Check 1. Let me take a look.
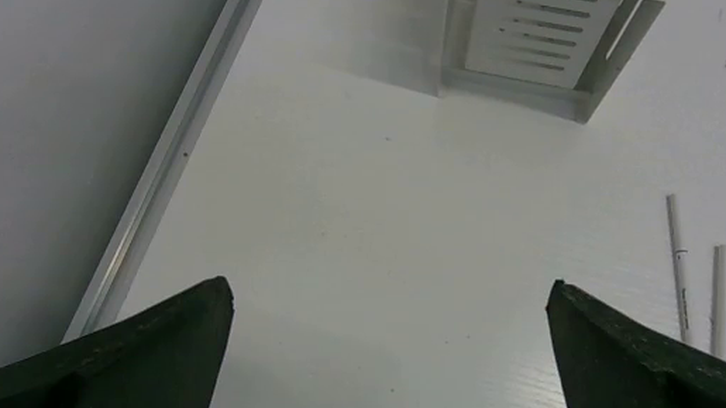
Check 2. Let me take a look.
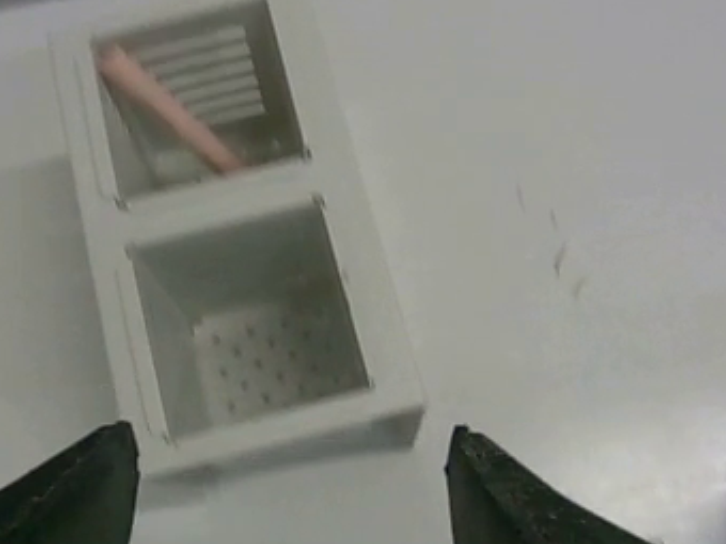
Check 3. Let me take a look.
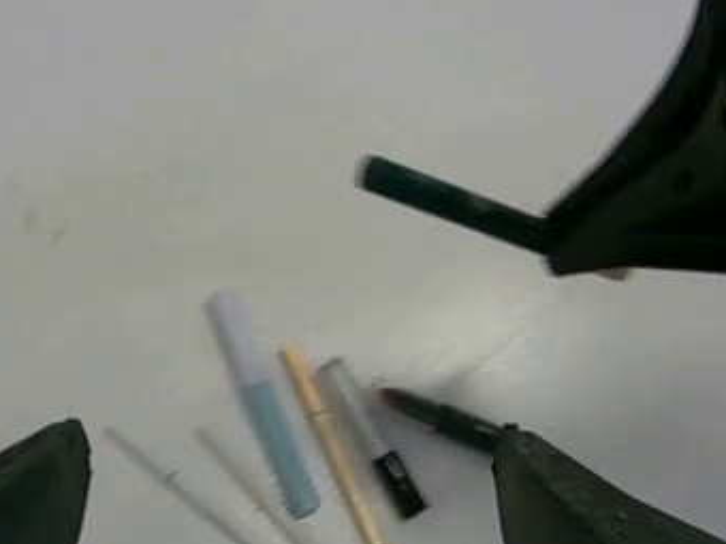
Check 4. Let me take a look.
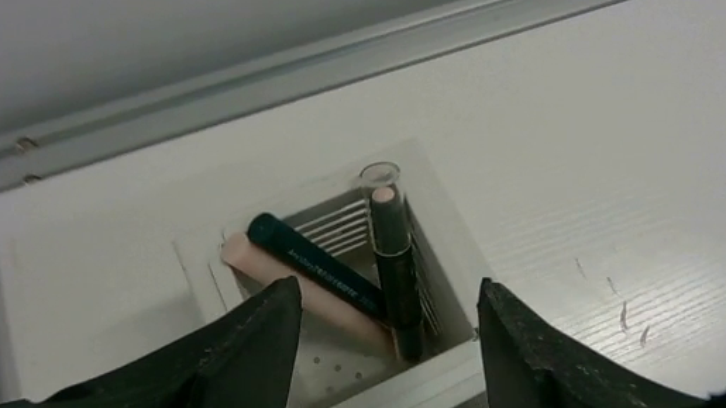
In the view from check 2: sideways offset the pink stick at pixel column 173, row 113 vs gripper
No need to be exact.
Left 6 cm.
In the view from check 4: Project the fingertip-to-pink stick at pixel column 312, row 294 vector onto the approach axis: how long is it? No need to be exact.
4 cm.
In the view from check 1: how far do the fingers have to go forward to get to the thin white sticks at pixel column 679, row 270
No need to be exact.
12 cm.
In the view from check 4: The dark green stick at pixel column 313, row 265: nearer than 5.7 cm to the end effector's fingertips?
No.
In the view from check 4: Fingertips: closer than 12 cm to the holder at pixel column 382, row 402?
Yes.
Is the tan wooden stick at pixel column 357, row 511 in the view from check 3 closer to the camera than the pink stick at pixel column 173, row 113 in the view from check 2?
No.
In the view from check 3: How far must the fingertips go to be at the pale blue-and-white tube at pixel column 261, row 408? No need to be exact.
28 cm.
